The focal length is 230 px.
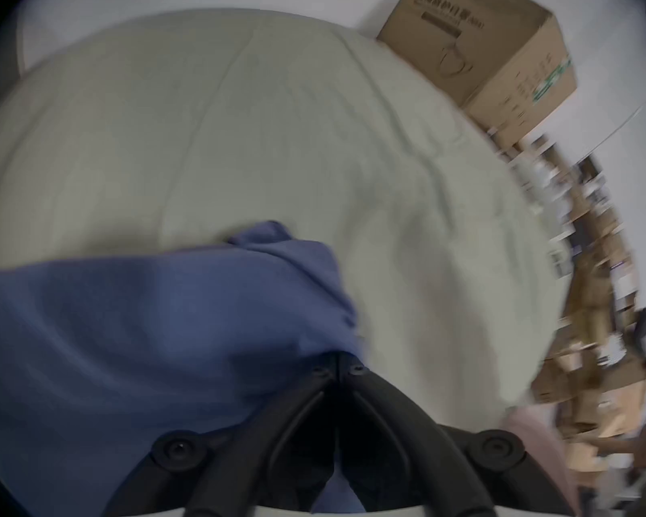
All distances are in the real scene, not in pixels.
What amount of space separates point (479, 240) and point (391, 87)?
12.21 inches

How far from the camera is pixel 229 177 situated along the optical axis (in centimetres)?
13.3

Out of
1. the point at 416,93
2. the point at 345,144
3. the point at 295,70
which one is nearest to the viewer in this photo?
the point at 345,144

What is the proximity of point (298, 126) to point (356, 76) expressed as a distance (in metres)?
0.221

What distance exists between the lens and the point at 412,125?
0.272 metres

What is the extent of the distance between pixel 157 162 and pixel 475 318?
27.7 centimetres

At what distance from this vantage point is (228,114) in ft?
0.512

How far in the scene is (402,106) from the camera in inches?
11.57

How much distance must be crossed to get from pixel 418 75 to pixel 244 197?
0.725m

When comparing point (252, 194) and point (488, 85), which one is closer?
point (252, 194)

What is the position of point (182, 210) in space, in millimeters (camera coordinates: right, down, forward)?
(-80, -27, 113)

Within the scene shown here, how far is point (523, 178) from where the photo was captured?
459 millimetres

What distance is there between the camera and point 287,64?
23.5 cm

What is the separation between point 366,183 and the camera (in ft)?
0.575

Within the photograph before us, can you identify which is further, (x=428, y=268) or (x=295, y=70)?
(x=295, y=70)

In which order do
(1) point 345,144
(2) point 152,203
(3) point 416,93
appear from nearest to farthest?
(2) point 152,203, (1) point 345,144, (3) point 416,93

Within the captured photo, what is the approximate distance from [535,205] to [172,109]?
29.98 inches

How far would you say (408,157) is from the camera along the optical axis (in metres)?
0.221

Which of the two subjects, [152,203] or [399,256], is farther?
[399,256]

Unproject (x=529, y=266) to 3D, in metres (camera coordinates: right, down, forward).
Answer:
(0.339, 0.012, 0.274)

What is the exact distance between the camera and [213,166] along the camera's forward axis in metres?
0.132

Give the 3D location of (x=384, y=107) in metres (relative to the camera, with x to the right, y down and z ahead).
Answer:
(0.081, -0.207, 0.262)

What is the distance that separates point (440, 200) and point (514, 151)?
0.980m
